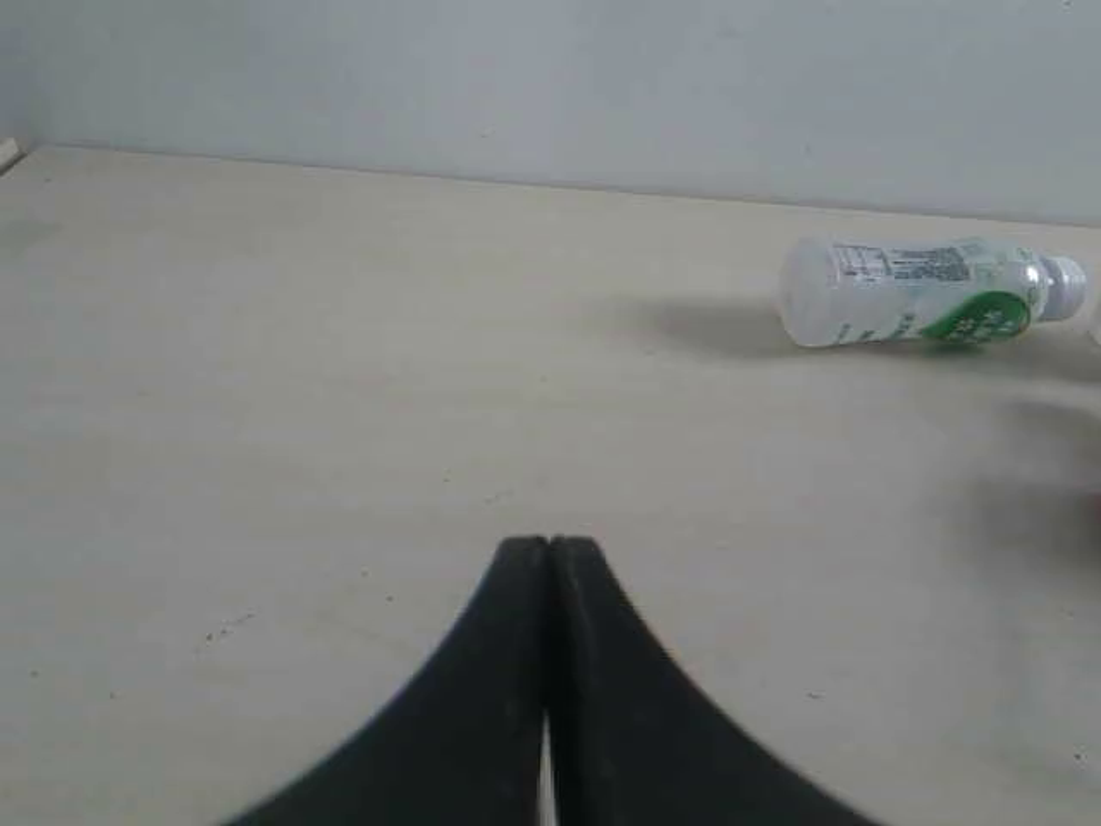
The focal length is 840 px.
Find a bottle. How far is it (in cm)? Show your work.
Position in the image: (972, 291)
Edge pixels: (781, 293), (1084, 290)
Size in pixels = √((1084 − 781)² + (293 − 290)²) = 303 px
Actual size ≈ 17.9 cm
Depth = focal length × actual size / size in pixels = 840 × 17.9 / 303 = 49.6 cm
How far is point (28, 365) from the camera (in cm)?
43.0
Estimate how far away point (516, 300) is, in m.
0.524
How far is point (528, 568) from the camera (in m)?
0.103
